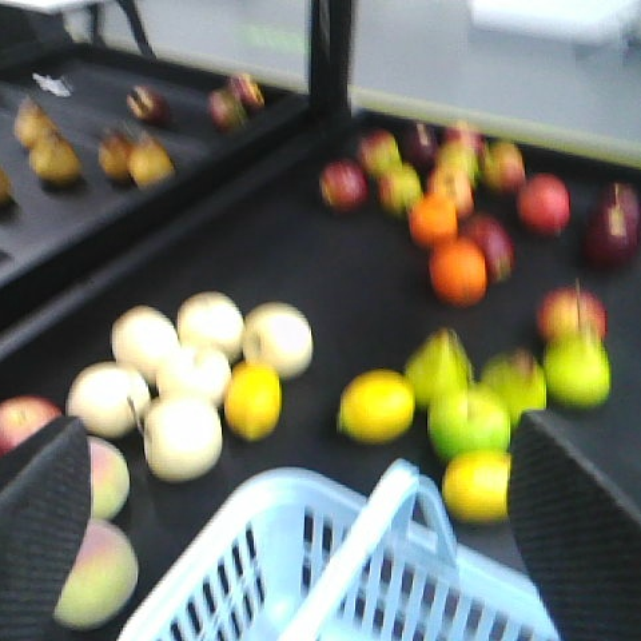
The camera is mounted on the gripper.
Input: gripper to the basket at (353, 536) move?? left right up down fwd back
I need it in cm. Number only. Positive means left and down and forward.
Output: -2.9, 17.7, 17.8
